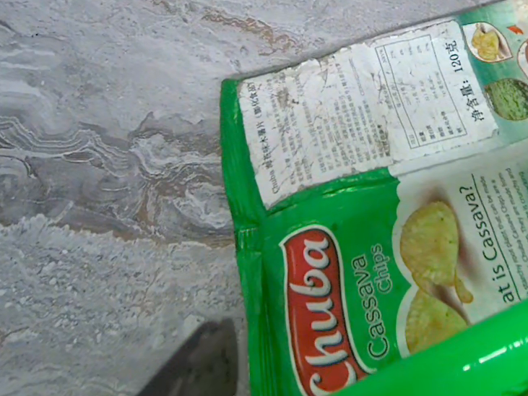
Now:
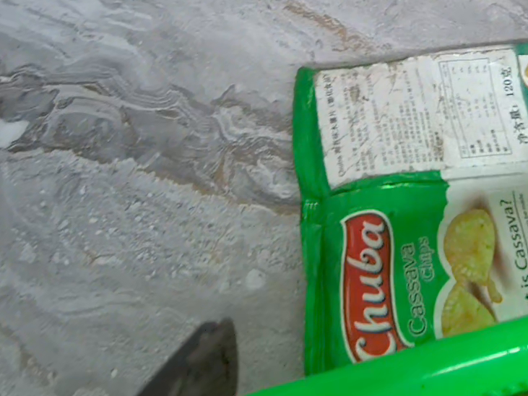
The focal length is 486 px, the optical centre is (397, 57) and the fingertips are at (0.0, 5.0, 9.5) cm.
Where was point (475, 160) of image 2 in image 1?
[426, 148]
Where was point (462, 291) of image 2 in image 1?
[426, 297]
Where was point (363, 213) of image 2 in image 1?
[304, 230]
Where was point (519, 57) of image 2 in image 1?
[463, 28]
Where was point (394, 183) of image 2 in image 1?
[336, 190]
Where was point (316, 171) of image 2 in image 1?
[249, 192]
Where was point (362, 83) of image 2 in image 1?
[290, 85]
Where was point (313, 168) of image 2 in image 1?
[245, 190]
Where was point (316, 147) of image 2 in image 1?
[246, 165]
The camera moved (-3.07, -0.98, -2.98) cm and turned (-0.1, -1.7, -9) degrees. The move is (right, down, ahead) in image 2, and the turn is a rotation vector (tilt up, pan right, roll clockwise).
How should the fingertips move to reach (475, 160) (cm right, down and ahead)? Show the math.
Match in image 1: (426, 148)
Lens distortion: small
Without the rotation = (426, 148) rotated by (0.1, 1.7, 9) degrees = (426, 152)
Shift in x = 426 - 475 = -49 px
Pixels from centre = 426 - 397 = 29 px
Depth = (focal length * move right - pixels from centre * move ahead) / shift = (486 * (-3.07) - 29 * (-2.98)) / (-49) = (-1492.02 - (-86.42)) / (-49) = -1405.6 / (-49) = 28.7 cm
Right of the camera ~ 4.6 cm
Down from the camera ~ 5.6 cm
Offset = (right, down, depth) - fingertips = (4.6, 5.6, 28.7) - (0.0, 5.0, 9.5) = (4.6, 0.6, 19.2) cm
Between the fingers? no
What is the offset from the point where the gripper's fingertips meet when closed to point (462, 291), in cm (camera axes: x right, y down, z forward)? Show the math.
Match in image 1: (426, 297)
Lens distortion: small
Without the rotation = (426, 297) rotated by (0.1, 1.7, 9) degrees = (403, 299)
Shift in x = 403 - 462 = -59 px
Pixels from centre = 403 - 397 = 6 px
Depth = (focal length * move right - pixels from centre * move ahead) / shift = (486 * (-3.07) - 6 * (-2.98)) / (-59) = (-1492.02 - (-17.88)) / (-59) = -1474.14 / (-59) = 25.0 cm
Right of the camera ~ 3.4 cm
Down from the camera ~ 11.2 cm
Offset = (right, down, depth) - fingertips = (3.4, 11.2, 25.0) - (0.0, 5.0, 9.5) = (3.4, 6.2, 15.5) cm
Between the fingers? no
